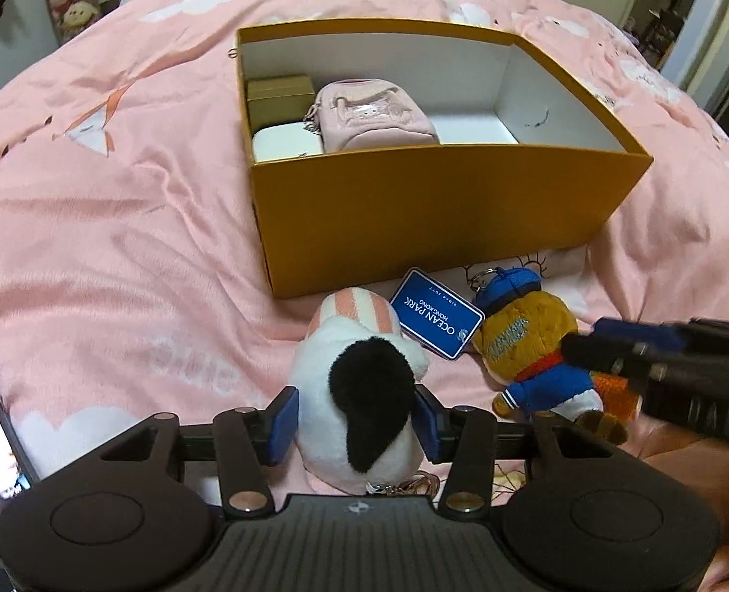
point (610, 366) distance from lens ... 5.3 inches.
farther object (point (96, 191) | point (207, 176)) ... Point (207, 176).
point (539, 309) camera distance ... 8.5 inches.
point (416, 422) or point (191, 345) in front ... Point (416, 422).
